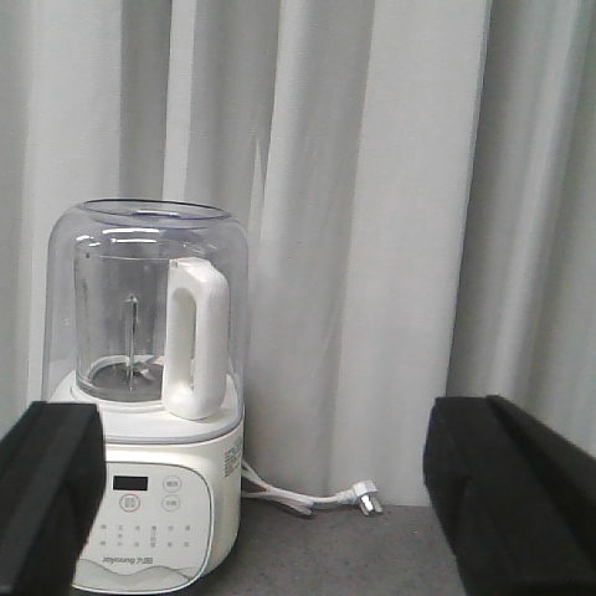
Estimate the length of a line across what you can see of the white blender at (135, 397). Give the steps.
Physical span ≈ 20.0 cm
Edge pixels: (43, 394), (243, 401)
Span in the image = √((243 - 43)² + (401 - 394)²) = 200 px
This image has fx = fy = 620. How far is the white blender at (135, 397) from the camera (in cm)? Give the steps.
Distance = focal length × physical span / span in the image = 620 × 20.0 / 200 = 62.0 cm
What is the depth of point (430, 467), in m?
0.108
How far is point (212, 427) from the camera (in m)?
0.576
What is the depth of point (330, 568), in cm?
65.3
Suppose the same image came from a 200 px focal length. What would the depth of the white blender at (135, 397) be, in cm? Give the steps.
Distance = focal length × physical span / span in the image = 200 × 20.0 / 200 = 20.0 cm
